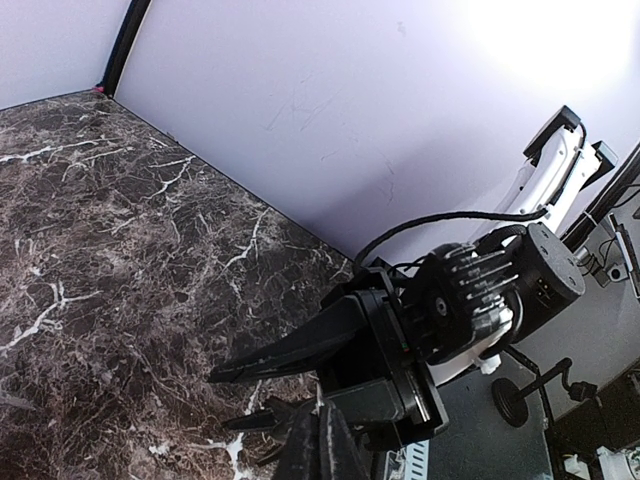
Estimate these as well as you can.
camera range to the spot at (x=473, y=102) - 51.8 cm
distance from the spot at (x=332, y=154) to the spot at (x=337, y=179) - 4.9 cm
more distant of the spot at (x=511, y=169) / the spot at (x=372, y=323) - The spot at (x=511, y=169)
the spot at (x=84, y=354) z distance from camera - 25.3 cm
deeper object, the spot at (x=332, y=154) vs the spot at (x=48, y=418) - The spot at (x=332, y=154)
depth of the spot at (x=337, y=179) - 64.7 cm
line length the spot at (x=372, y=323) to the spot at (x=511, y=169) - 53.8 cm
